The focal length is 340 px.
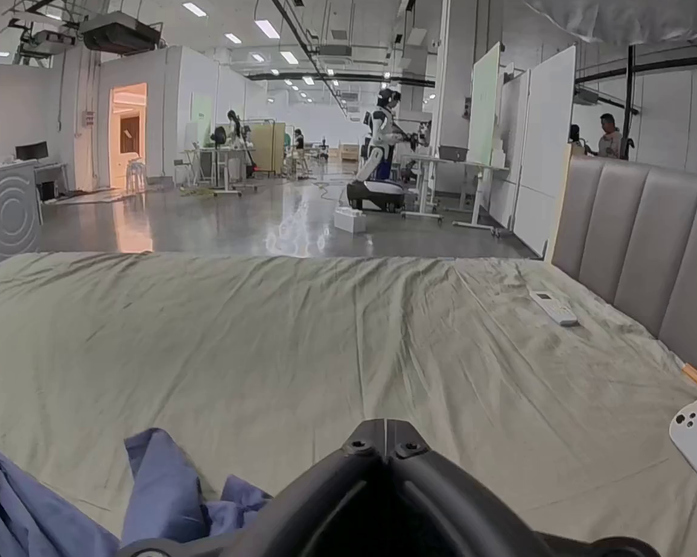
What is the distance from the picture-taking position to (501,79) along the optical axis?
10.429 feet

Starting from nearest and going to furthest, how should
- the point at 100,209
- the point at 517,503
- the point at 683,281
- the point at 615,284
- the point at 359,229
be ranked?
the point at 517,503 → the point at 683,281 → the point at 615,284 → the point at 359,229 → the point at 100,209

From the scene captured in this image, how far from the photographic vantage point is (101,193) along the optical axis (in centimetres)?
565.1

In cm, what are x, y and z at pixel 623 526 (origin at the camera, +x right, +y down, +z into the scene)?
(26.2, 25.0, 20.1)

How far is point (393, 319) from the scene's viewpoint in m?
0.620

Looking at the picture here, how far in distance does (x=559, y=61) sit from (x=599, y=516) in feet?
9.953

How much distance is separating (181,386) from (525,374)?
49.5cm

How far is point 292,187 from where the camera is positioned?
232.22 inches

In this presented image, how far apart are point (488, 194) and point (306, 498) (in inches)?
177.69

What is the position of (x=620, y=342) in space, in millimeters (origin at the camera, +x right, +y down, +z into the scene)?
(516, 126, 507)

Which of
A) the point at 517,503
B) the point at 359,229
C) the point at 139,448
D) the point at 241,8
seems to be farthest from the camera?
the point at 241,8

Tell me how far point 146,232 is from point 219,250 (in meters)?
1.288

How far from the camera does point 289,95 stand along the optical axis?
6920mm

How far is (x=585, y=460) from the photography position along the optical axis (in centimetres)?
29.2

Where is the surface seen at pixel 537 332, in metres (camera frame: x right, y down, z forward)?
(0.349, 0.101, 0.564)

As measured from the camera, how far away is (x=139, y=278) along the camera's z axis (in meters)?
0.763

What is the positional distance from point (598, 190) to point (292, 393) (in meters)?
0.856

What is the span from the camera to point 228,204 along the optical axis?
4.655 m

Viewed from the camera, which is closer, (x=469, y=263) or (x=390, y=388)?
(x=390, y=388)

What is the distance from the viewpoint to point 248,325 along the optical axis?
1.923 ft

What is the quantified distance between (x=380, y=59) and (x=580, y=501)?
8.383 metres

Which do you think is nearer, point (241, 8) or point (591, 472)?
point (591, 472)

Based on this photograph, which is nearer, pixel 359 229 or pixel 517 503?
pixel 517 503
